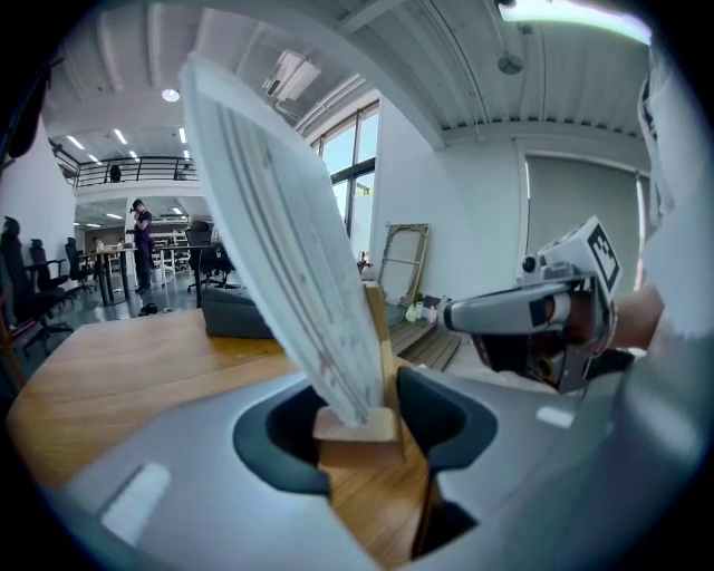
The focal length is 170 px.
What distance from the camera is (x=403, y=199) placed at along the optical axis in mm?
2417

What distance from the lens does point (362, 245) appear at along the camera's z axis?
349.7 centimetres

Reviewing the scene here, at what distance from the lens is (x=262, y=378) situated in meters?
0.289

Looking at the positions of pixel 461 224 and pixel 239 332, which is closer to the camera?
pixel 239 332

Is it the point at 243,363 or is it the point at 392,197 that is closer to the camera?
the point at 243,363

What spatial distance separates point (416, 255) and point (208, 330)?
2334mm

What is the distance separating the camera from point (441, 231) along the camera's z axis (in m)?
2.088

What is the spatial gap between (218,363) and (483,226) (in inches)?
98.72

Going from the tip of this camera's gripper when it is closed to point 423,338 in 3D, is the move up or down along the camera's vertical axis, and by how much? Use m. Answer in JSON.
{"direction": "down", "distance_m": 0.501}

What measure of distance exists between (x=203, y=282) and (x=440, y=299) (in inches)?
145.51

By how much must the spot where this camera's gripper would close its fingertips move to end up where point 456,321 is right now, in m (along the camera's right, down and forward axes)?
(0.066, -0.026, 0.008)

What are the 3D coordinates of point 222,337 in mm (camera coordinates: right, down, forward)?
(-398, 149, 397)

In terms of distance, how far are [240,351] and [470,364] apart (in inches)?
70.13

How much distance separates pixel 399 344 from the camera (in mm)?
1488

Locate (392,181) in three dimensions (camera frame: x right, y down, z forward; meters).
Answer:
(0.532, -1.752, 2.515)

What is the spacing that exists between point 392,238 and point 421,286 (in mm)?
892

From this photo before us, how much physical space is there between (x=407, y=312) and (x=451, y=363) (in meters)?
0.805

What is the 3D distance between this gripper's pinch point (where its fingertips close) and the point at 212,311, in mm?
509

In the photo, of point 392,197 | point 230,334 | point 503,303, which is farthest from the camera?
point 392,197

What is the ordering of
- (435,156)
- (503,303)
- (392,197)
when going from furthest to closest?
(392,197)
(435,156)
(503,303)

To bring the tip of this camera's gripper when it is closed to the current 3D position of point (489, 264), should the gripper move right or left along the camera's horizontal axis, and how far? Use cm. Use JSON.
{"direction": "right", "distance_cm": 155.3}

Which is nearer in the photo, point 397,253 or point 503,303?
point 503,303

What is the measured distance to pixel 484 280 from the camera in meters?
1.785

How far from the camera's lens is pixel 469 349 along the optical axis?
1626 mm

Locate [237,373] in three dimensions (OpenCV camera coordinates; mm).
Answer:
(-259, 183, 285)

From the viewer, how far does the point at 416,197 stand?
2.270 meters

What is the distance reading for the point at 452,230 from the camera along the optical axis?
1.994 metres
